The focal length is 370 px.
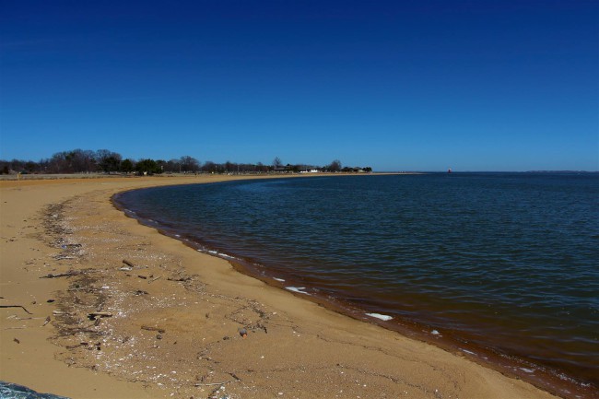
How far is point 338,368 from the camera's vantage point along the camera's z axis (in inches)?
227

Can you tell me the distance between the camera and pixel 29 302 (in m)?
7.72

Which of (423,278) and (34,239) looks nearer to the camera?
(423,278)

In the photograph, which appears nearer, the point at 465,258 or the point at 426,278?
the point at 426,278

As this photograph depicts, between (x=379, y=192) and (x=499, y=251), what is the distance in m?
47.3

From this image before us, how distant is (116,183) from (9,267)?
246 ft

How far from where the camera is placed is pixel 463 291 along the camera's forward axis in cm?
1037

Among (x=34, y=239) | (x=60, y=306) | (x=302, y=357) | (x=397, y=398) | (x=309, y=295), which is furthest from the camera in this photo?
(x=34, y=239)

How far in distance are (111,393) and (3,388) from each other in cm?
147

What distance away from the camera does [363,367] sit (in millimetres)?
5812

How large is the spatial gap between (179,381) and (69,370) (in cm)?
152

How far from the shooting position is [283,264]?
44.8 ft

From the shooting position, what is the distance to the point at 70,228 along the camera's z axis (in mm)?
18844

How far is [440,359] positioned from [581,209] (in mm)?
35535

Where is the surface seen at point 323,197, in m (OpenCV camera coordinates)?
(3.22, -0.24, 49.06)

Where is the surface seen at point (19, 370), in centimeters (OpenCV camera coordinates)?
(-375, 230, 499)

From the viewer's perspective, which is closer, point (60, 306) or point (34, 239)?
point (60, 306)

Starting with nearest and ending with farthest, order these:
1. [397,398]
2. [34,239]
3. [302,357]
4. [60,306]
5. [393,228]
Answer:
[397,398] → [302,357] → [60,306] → [34,239] → [393,228]

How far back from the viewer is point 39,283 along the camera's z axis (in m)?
9.16

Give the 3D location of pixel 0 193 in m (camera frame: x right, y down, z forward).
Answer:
(-33.12, -0.71, 41.22)

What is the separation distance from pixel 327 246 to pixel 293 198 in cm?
3106

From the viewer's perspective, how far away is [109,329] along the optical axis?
665cm

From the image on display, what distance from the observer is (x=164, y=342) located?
6352mm
